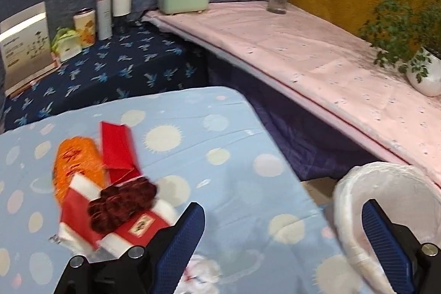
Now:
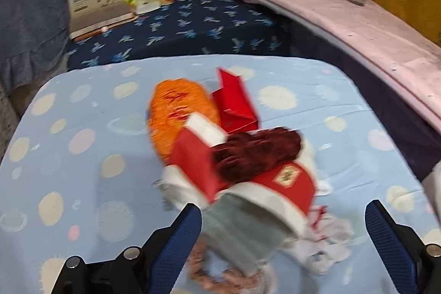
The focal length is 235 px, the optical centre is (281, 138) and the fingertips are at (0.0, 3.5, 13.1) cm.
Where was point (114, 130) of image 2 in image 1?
[34, 189]
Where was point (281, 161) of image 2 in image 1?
[137, 212]
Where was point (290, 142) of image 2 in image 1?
[138, 195]
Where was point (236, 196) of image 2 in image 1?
[108, 245]
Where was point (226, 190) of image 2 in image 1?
[101, 240]
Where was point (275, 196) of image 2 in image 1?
[127, 246]
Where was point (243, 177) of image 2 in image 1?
[107, 229]
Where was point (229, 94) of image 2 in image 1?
[108, 147]
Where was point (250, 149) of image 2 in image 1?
[107, 205]
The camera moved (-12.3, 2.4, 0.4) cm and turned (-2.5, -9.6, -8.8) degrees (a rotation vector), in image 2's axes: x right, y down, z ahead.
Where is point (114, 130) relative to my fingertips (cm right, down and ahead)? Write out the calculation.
In image 1: (34, 189)
Lens distortion: too large to triangulate
Depth by eye ~ 26.0 cm
Right of the camera ~ -22.7 cm
Down from the camera ~ -1.1 cm
Offset = (right, down, depth) - fingertips = (-22.7, -1.1, 26.0) - (0.0, 3.5, 13.1) = (-22.7, -4.6, 12.9) cm
If I closed now, would that point be between the fingertips? no
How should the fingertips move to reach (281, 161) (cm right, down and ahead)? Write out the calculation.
In image 1: (137, 212)
Lens distortion: too large to triangulate
Depth by eye ~ 22.3 cm
Right of the camera = (x - centre x) * depth / focal length = (281 - 281) * 22.3 / 235 = 0.0 cm
Down from the camera = (y - centre y) * depth / focal length = (161 - 138) * 22.3 / 235 = 2.2 cm
Offset = (right, down, depth) - fingertips = (0.0, 2.2, 22.3) - (0.0, 3.5, 13.1) = (0.0, -1.3, 9.2) cm
If I closed now, would that point be between the fingertips? no
